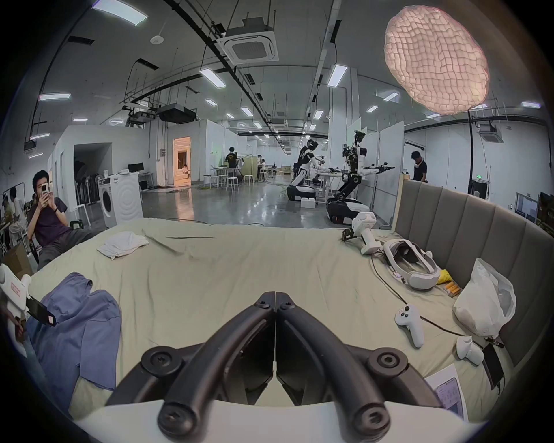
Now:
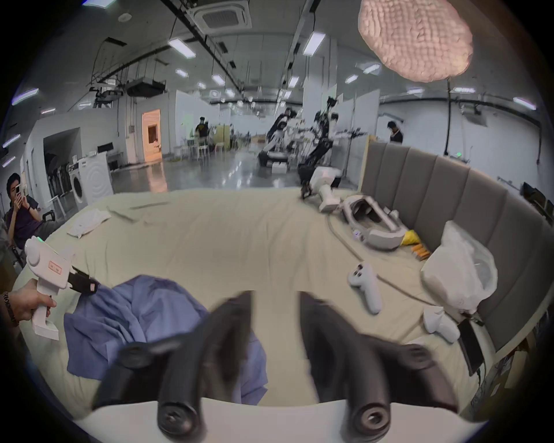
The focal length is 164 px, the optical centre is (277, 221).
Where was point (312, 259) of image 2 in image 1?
[364, 303]
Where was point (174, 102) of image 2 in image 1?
[205, 131]
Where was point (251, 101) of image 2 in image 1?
[277, 133]
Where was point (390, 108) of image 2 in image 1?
[410, 136]
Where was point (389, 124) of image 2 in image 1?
[413, 154]
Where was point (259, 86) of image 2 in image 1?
[285, 119]
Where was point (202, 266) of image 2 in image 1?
hidden
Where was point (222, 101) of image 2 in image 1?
[250, 132]
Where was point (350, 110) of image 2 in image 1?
[376, 144]
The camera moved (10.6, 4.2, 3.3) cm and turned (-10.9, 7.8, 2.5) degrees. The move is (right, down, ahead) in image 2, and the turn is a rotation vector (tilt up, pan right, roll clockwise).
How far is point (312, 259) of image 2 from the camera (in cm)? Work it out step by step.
In image 1: (364, 303)
Lens distortion: too large to triangulate
Estimated depth ≈ 41.9 cm
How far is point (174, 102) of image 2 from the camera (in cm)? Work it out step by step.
In image 1: (205, 131)
Lens distortion: too large to triangulate
Estimated depth ≈ 443.7 cm
